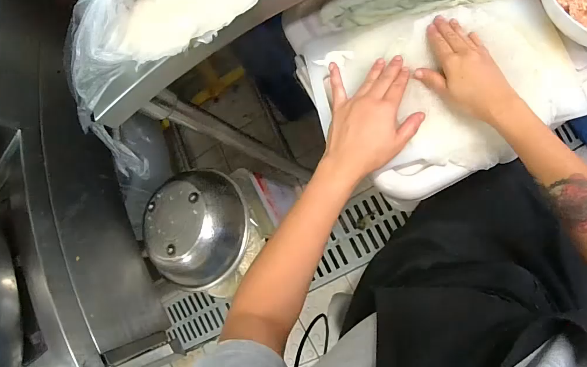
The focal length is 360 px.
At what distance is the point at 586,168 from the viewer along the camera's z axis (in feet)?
0.932

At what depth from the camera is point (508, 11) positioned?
41.8 cm

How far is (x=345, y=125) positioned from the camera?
40.8 cm

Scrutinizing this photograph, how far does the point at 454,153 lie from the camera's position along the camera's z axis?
0.417 metres

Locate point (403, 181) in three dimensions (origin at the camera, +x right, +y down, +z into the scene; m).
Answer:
(0.139, -0.003, 0.442)

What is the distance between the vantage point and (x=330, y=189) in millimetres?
393

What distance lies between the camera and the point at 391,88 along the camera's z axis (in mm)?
418

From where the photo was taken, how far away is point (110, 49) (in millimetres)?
354

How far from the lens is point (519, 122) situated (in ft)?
1.106

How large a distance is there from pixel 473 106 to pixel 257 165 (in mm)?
843

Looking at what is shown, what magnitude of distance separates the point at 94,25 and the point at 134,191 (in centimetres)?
76.7

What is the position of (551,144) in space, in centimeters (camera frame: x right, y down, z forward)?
(27.1, -4.8, 31.2)

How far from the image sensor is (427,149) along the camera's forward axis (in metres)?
0.420

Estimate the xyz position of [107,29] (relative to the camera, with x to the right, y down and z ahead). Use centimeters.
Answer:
(-21.6, -17.1, 33.9)

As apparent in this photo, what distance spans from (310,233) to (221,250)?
0.324 m
